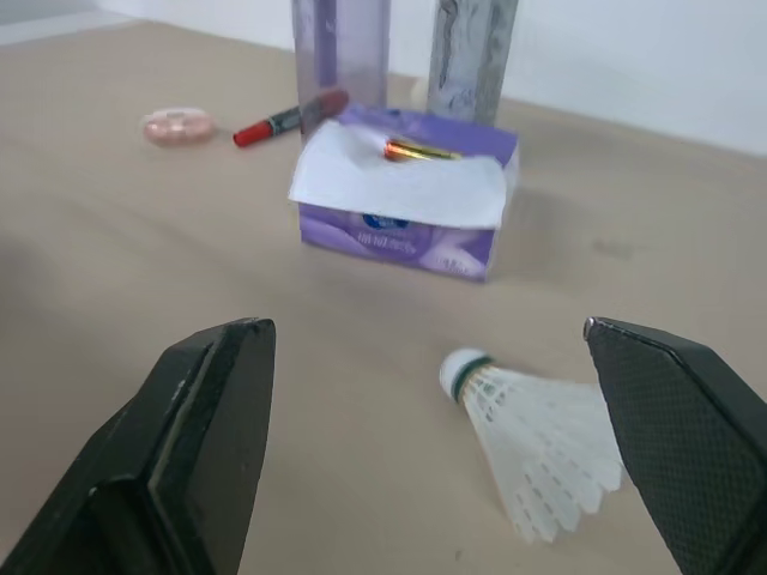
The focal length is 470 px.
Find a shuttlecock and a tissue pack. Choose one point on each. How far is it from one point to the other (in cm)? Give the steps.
Shuttlecock: at (544, 430), depth ≈ 18.7 cm
Tissue pack: at (427, 215), depth ≈ 26.3 cm
Difference in the image plane ≈ 10.5 cm
Depth difference = 26.3 - 18.7 = 7.6 cm
Straight-line distance = √(difference in the image plane² + depth difference²) = √(10.5² + 7.6²) = 13.0 cm
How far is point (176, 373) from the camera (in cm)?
6.8
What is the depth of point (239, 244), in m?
0.303
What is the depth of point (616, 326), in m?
0.091
